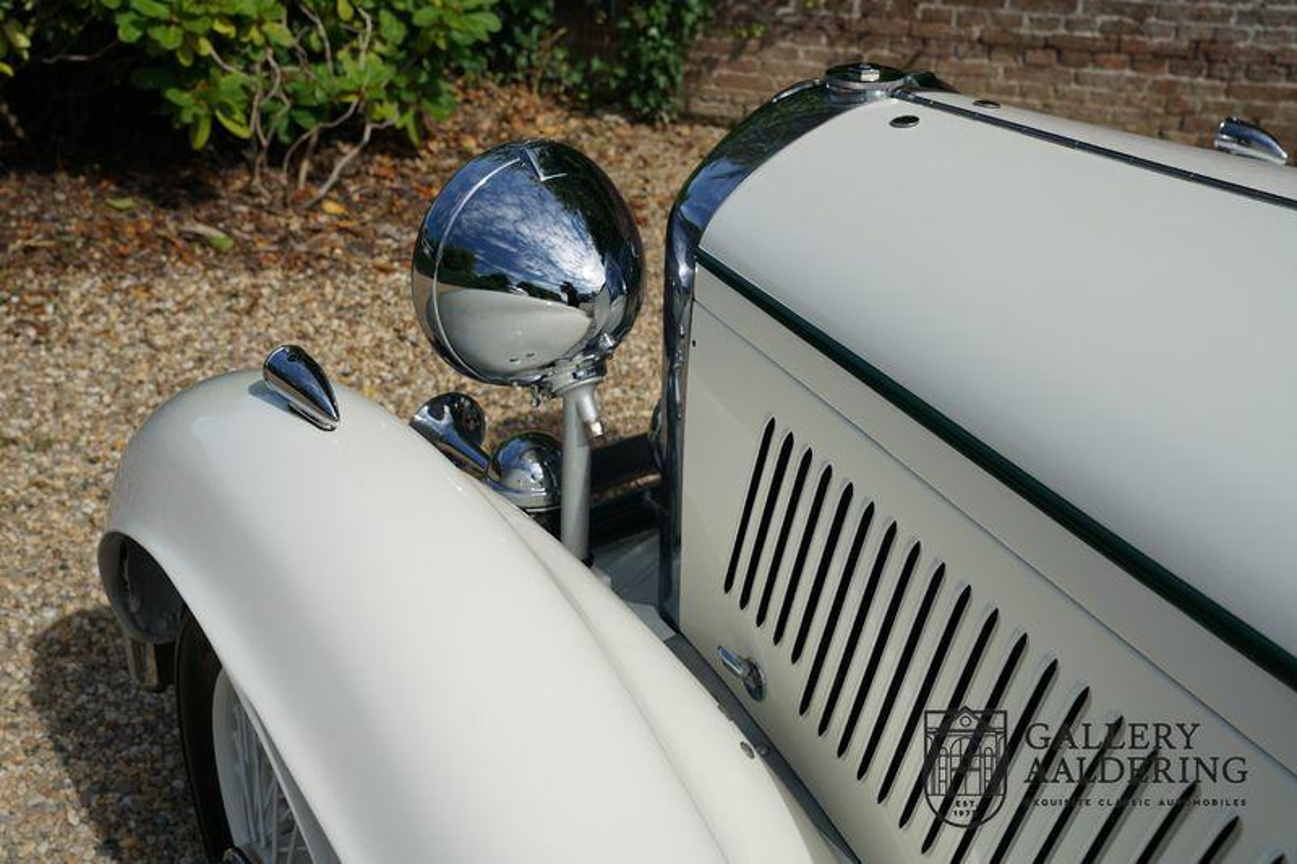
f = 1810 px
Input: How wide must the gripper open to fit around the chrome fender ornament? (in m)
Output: 0.04
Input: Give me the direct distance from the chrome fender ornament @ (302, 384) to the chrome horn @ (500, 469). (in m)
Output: 0.26
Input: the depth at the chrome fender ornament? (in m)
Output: 1.35
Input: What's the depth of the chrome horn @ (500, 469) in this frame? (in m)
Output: 1.57
